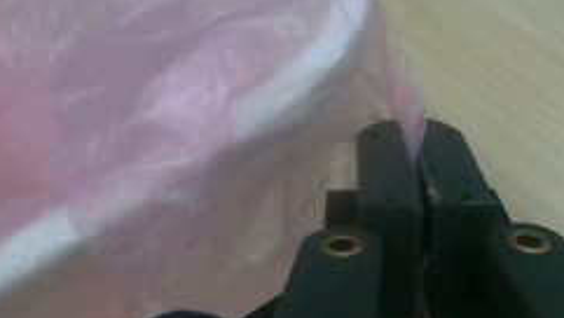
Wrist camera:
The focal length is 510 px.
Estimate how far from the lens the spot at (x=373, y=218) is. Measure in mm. The spot at (x=373, y=218) appears at a camera distance of 74 mm.
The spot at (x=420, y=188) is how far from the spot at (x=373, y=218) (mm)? A string stretched from the spot at (x=373, y=218) to the spot at (x=420, y=188) would measure 12 mm.
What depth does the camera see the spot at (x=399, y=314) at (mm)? The depth of the spot at (x=399, y=314) is 74 mm.
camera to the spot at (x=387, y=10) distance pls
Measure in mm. From where the picture was taken, the spot at (x=387, y=10) is about 327 mm away.
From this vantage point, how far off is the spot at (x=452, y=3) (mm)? The z-distance from the camera to the spot at (x=452, y=3) is 327 mm.
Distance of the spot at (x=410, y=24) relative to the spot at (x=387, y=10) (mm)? The real-world distance between the spot at (x=387, y=10) and the spot at (x=410, y=24) is approximately 20 mm.
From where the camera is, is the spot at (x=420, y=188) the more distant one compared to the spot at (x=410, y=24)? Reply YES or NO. NO
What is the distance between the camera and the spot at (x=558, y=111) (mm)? The distance from the camera to the spot at (x=558, y=111) is 266 mm.
